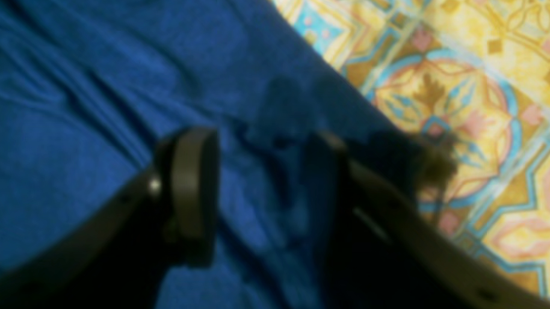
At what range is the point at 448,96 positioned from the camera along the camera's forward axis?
0.195 m

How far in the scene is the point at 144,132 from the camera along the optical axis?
0.202 m

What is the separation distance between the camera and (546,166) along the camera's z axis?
192 mm

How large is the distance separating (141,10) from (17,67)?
0.092 m

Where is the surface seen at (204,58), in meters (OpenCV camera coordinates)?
(-0.043, -0.058, 0.202)

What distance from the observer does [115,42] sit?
0.672ft

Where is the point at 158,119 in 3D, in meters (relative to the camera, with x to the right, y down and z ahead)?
(-0.073, -0.021, 0.202)

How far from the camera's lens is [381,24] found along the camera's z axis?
0.197 m

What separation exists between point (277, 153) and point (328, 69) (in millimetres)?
57

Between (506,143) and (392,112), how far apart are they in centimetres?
6.6

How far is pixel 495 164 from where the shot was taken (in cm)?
19.3

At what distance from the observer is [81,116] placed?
0.207m

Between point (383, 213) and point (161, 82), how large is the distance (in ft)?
0.550

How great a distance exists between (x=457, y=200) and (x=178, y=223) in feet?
0.552

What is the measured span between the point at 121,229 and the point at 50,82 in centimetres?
18.9

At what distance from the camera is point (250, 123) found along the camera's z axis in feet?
0.654

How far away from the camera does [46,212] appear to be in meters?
0.209

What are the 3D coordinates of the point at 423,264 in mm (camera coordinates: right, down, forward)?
(27, 20, 62)
